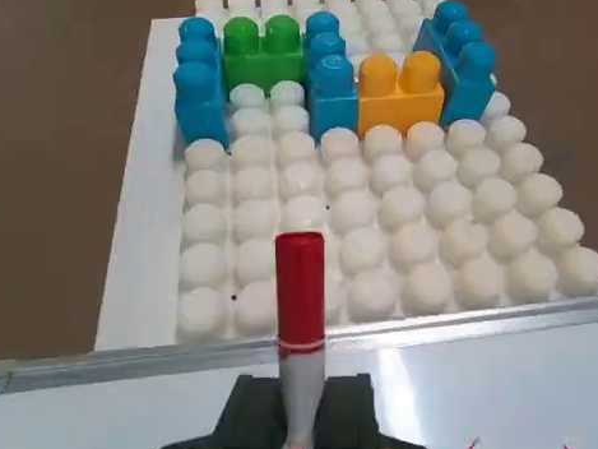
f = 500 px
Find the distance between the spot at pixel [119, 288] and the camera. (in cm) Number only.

30.4

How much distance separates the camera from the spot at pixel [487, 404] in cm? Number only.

23.4

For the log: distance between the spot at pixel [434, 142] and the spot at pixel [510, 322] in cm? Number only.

14.3

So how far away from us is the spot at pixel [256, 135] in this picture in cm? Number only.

36.0

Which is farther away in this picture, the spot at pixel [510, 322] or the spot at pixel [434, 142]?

spot at pixel [434, 142]

